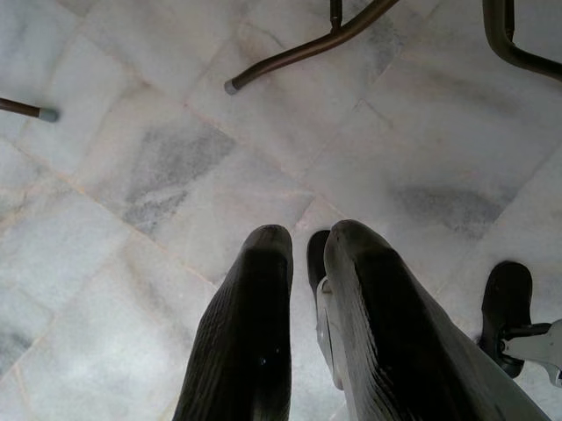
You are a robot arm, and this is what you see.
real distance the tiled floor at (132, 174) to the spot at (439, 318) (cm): 70
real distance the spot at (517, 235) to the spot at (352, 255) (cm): 66
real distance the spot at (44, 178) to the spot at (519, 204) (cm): 88
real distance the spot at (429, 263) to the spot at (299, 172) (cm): 28
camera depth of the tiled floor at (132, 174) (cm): 68
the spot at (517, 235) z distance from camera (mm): 614
